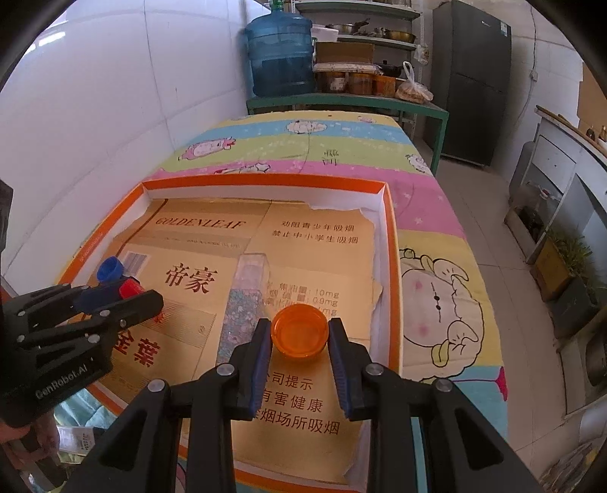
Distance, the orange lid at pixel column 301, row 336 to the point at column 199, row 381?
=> 6.2 centimeters
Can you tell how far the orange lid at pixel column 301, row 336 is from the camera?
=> 11.9 centimeters
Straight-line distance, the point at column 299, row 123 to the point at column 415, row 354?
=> 49.4 centimeters
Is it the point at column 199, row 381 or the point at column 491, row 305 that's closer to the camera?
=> The point at column 199, row 381
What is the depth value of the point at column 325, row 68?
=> 67.5 centimeters
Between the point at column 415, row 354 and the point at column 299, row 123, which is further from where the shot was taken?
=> The point at column 299, row 123
